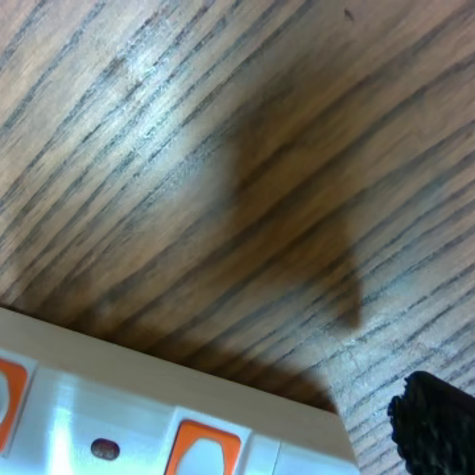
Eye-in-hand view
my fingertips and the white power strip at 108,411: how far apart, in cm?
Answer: 2.2cm.
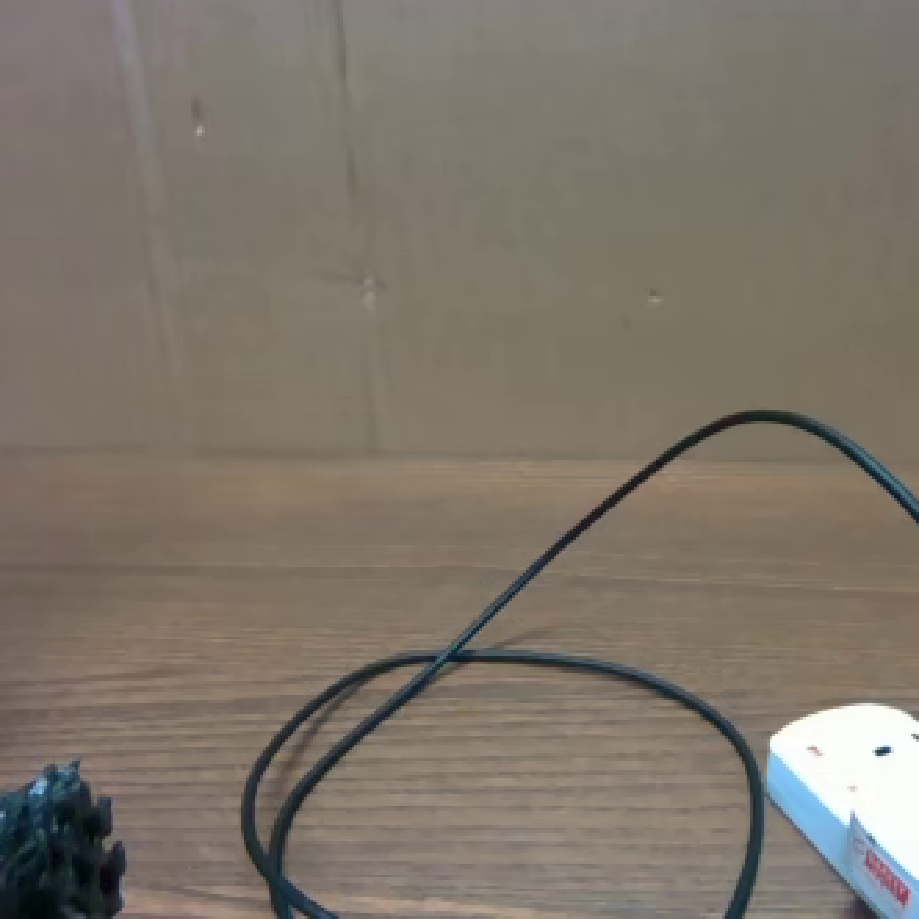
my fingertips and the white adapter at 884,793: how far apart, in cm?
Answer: 21.5cm.
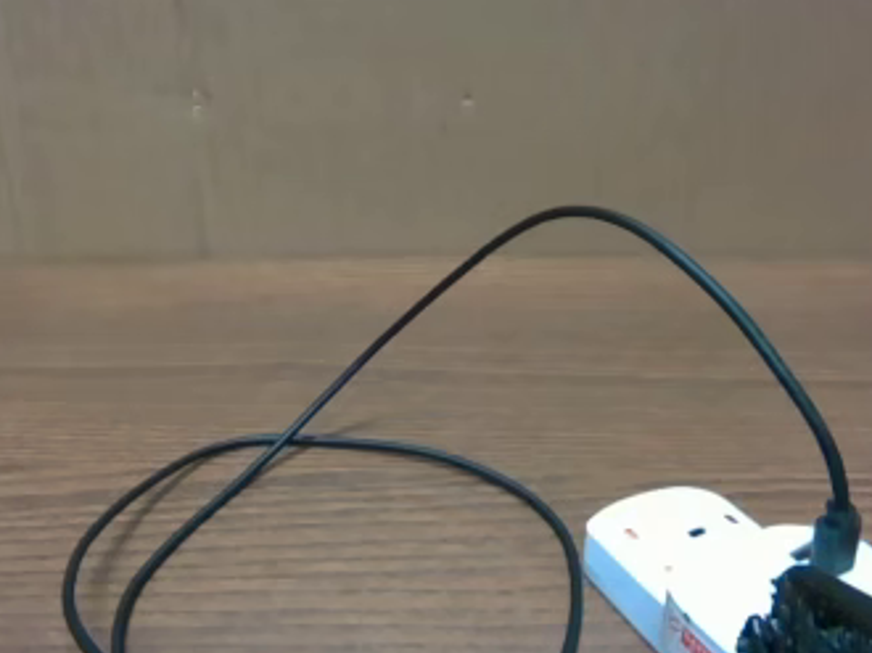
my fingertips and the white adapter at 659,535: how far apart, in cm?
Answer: 26.3cm.
